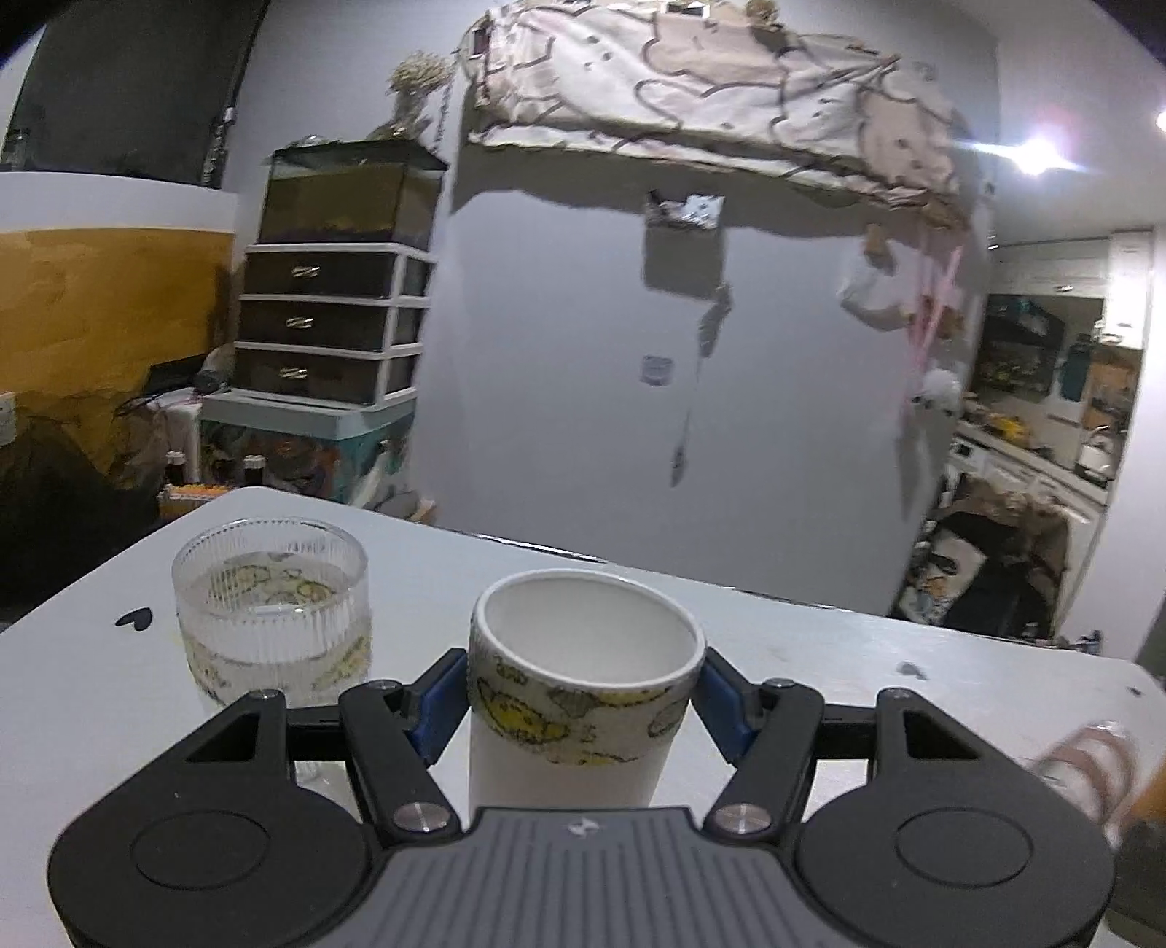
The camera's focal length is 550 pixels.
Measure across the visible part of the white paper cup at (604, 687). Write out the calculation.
Physical size ≈ 5.2 cm
Endpoints: (468, 688), (693, 687)
Size in the image = sqrt((693 - 468)^2 + (688 - 687)^2) = 225 px
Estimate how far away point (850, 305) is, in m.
0.882
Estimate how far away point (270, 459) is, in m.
0.806
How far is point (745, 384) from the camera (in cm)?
97.3
